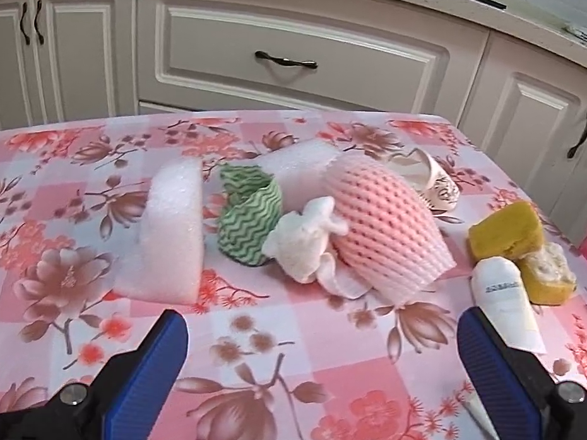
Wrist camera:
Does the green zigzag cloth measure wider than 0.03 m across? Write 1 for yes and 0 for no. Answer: 1
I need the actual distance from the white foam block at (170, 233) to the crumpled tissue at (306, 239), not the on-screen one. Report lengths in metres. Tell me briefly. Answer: Best guess: 0.088 m.
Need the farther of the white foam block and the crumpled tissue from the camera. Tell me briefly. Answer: The crumpled tissue, I'd say.
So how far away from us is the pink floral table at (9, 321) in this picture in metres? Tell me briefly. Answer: Close to 0.204 m.
